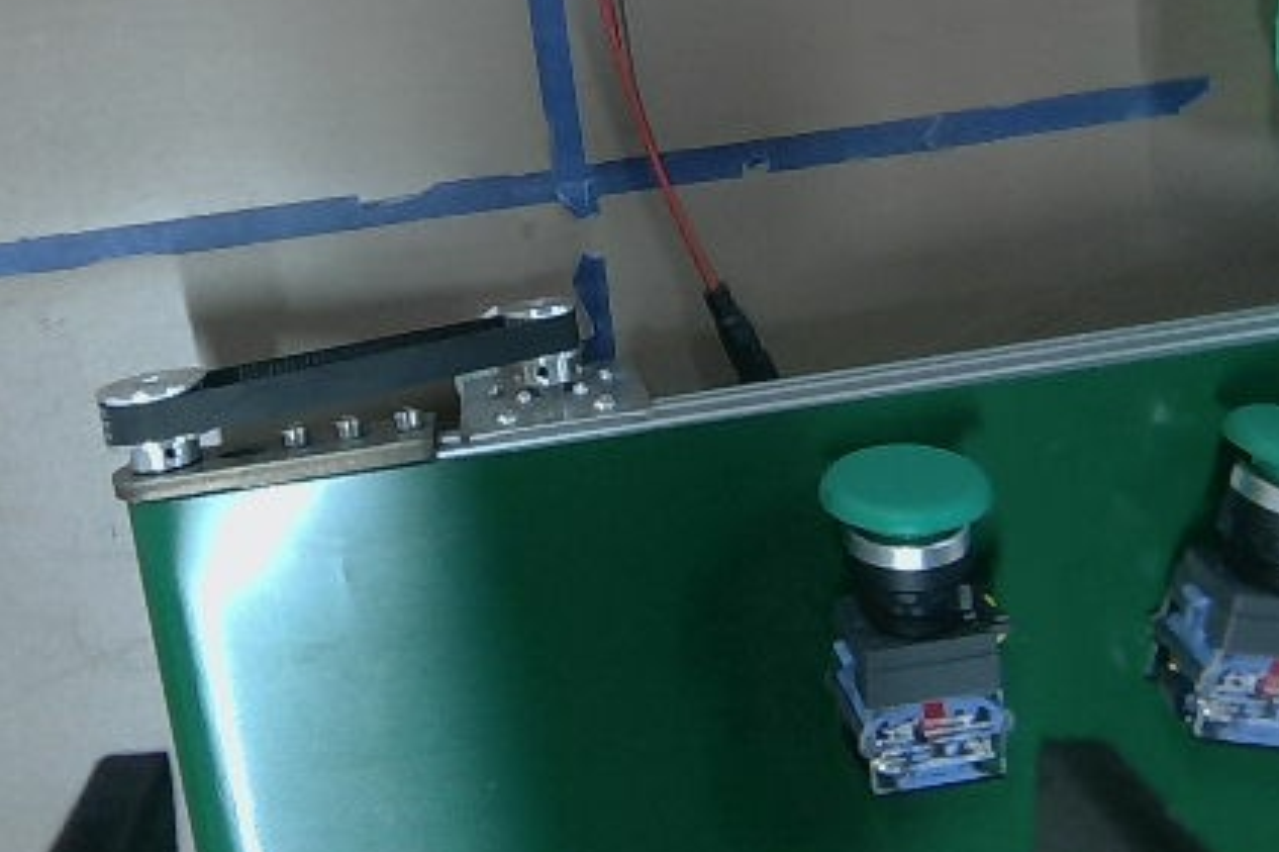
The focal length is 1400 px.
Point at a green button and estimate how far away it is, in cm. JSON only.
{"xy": [895, 492], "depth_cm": 32.8}
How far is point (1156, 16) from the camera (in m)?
0.400
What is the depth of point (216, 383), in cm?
35.2
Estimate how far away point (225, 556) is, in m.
0.345
